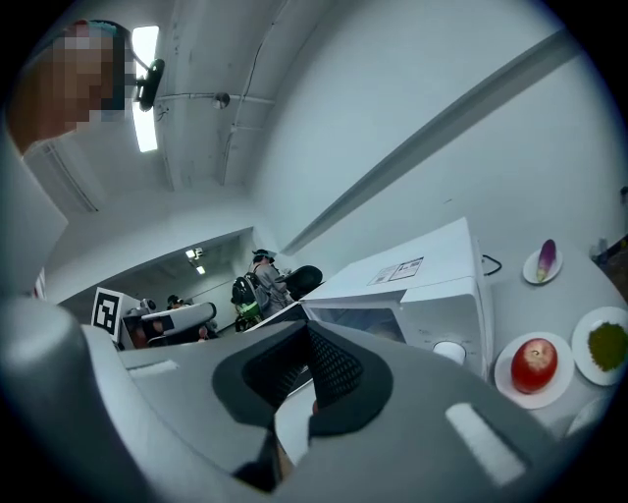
How far off is the surface at [370, 120] from whoever took this picture in m? Digits only.

0.87

Find the microwave and give the pixel.

[413, 284]

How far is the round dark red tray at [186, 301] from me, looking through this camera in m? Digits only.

not in frame

